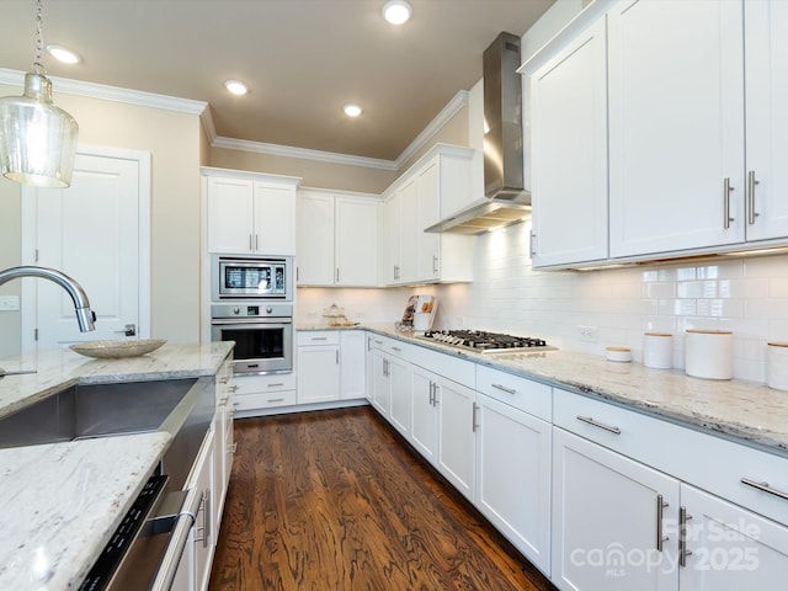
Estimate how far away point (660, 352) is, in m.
1.534
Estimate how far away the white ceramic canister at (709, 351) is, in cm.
132.1
